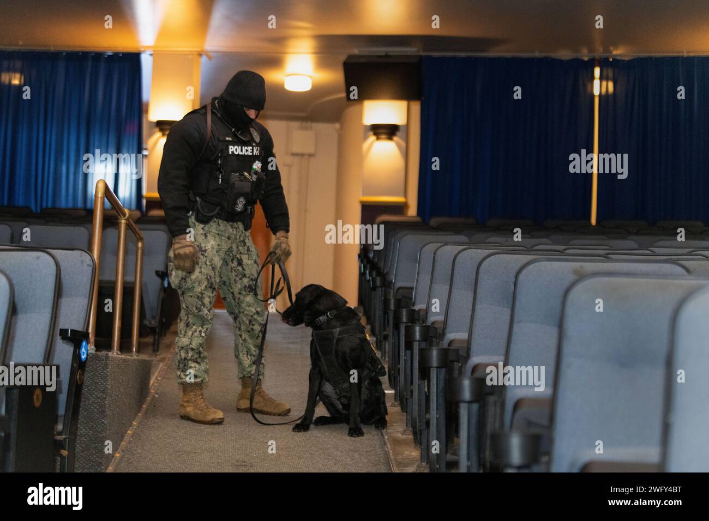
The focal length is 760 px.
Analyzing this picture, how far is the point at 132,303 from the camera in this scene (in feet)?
14.5

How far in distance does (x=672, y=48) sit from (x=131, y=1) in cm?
568

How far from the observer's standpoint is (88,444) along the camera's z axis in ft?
7.75

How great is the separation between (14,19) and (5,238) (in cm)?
398

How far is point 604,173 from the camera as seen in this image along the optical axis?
345 inches

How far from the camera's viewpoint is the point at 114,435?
2656mm

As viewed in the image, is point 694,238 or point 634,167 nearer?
point 694,238

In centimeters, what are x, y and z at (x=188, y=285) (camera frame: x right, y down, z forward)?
(-71, 11, 327)

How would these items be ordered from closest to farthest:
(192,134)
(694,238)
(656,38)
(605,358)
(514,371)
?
(605,358), (514,371), (192,134), (694,238), (656,38)

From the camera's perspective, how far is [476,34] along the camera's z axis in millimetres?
7875

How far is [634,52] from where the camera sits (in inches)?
334

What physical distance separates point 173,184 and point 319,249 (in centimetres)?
846

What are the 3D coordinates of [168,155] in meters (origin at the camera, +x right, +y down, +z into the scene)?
(-0.78, -0.44, 3.18)

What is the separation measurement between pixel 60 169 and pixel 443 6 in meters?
4.92

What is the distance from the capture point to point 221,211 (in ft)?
10.9

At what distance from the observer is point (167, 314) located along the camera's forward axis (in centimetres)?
554

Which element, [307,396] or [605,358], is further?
[307,396]

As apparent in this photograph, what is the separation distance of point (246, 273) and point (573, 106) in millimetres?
6437

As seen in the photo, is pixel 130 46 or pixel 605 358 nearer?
pixel 605 358

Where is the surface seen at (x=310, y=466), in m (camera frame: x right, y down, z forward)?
(-0.16, 0.72, 2.65)

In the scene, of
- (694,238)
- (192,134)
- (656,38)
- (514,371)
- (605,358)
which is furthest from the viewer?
(656,38)

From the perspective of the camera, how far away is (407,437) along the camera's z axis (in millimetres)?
3045

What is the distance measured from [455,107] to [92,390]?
7113mm
